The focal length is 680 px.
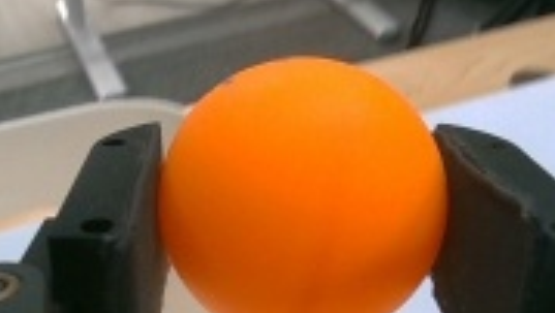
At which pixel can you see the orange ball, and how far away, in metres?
(305, 199), 0.093 metres

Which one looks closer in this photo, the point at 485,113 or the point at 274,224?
the point at 274,224

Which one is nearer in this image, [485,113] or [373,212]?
[373,212]

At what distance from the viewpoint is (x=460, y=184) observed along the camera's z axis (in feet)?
0.33

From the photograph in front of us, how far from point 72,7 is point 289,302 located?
183.4 cm

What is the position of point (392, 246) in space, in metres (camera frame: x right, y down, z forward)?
(0.016, 0.013, 0.096)

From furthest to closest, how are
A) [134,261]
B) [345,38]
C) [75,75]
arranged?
[345,38]
[75,75]
[134,261]

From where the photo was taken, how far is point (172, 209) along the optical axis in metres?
0.10

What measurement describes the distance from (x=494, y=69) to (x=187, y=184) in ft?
1.73

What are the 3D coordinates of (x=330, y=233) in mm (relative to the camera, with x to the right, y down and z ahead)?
(7, 11, 93)

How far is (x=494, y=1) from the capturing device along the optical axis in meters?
1.95

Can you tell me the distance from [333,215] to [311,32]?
1925mm

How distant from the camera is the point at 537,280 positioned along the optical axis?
3.15 inches

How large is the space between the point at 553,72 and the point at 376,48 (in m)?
1.37

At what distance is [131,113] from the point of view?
227 mm

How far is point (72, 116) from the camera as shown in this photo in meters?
0.22

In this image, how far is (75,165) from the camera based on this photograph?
0.758 feet

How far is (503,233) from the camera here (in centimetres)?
8.7
